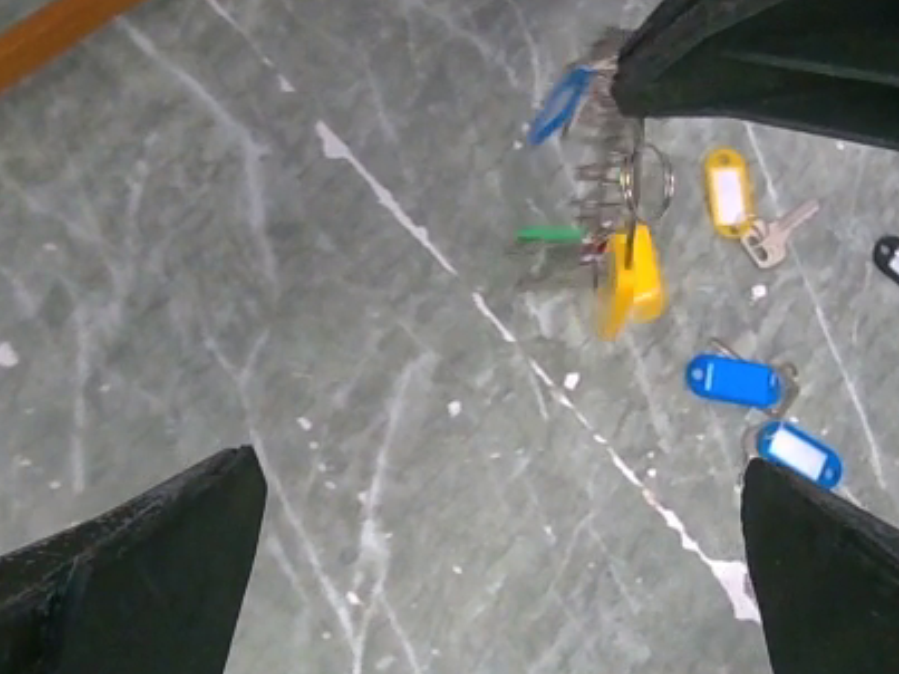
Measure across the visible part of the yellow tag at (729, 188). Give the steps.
True size: about 4.9 cm
Opposite edges: (725, 147), (735, 238)
Apparent size = sqrt((735 - 725)^2 + (238 - 147)^2) = 92 px
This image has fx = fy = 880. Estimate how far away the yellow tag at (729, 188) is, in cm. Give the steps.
Depth = focal length * true size / apparent size = 880 * 4.9 / 92 = 46.9 cm
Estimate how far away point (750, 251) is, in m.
0.456
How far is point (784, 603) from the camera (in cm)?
13.0
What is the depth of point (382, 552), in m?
0.403
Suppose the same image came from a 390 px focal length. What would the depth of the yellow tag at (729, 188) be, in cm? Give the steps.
Depth = focal length * true size / apparent size = 390 * 4.9 / 92 = 20.8 cm
